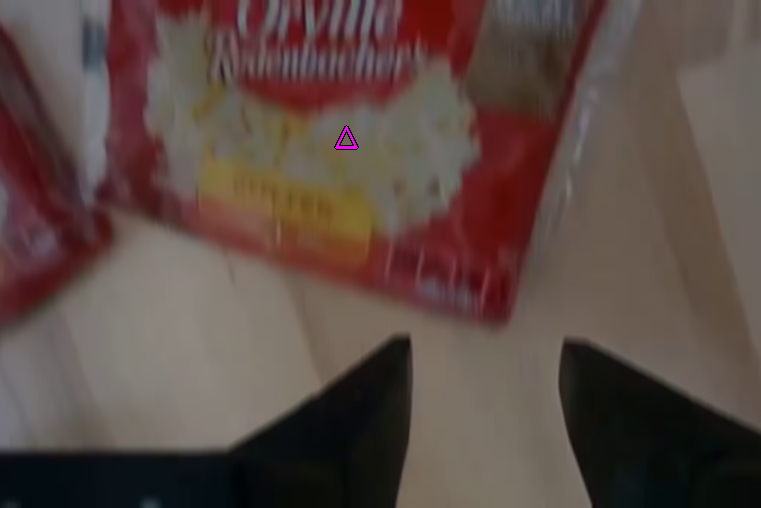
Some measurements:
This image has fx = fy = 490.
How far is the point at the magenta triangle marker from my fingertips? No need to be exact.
86 mm
